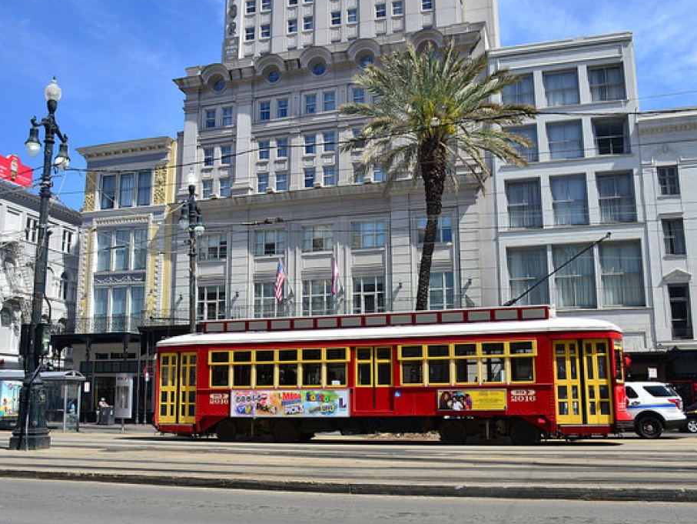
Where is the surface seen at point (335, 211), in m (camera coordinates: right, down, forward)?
(-0.77, -2.98, 41.22)

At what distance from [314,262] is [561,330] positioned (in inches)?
964

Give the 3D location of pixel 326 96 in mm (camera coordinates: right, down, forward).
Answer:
(-1380, -10239, 43497)

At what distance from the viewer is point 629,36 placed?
37526mm

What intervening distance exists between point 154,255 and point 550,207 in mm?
24319

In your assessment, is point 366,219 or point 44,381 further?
point 366,219

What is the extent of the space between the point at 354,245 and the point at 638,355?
1632 centimetres

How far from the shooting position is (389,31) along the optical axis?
44487mm

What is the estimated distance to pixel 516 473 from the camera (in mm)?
10965

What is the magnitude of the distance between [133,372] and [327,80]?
21.9 metres

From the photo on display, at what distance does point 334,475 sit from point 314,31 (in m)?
40.0

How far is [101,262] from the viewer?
152 feet

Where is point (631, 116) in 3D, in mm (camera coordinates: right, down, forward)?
(14967, -7686, 36964)

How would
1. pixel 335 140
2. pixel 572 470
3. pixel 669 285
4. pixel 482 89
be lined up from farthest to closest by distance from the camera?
pixel 335 140 → pixel 669 285 → pixel 482 89 → pixel 572 470

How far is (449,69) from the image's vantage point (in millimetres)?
28750

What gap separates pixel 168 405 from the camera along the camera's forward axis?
851 inches

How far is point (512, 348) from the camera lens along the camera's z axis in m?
18.4

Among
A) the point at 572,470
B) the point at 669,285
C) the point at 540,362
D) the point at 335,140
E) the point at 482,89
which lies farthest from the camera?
the point at 335,140

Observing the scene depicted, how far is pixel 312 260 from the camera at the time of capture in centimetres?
4128

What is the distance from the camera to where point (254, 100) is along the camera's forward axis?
45015 mm

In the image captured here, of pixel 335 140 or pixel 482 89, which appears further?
pixel 335 140

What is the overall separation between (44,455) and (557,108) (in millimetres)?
32039

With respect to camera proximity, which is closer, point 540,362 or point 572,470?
point 572,470
